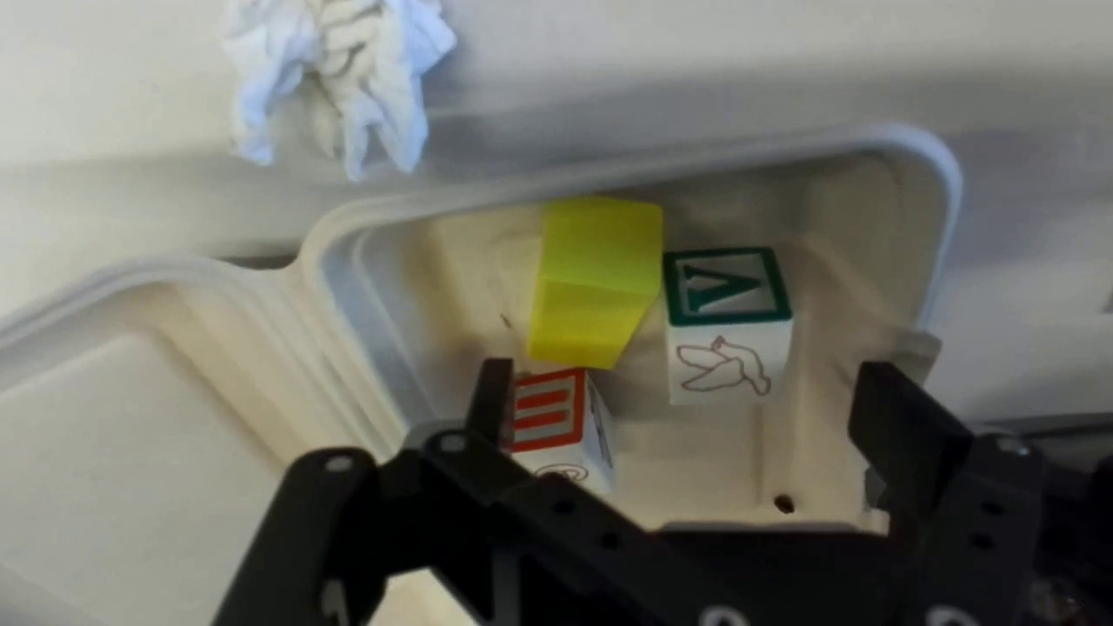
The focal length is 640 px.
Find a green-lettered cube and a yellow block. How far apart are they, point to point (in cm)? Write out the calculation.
Green-lettered cube: pixel (730, 325), depth ≈ 16.1 cm
Yellow block: pixel (596, 283), depth ≈ 16.3 cm
Offset in the image plane ≈ 3.6 cm
Depth offset = 16.3 − 16.1 = 0.2 cm
Distance = √(offset in the image plane² + depth offset²) = √(3.6² + 0.2²) = 3.6 cm
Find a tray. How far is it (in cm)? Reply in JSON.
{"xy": [678, 473], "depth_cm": 25.5}
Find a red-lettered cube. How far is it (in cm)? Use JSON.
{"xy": [549, 421], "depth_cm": 19.7}
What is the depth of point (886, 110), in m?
0.150
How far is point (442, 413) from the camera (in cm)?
20.4
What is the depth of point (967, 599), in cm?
7.2
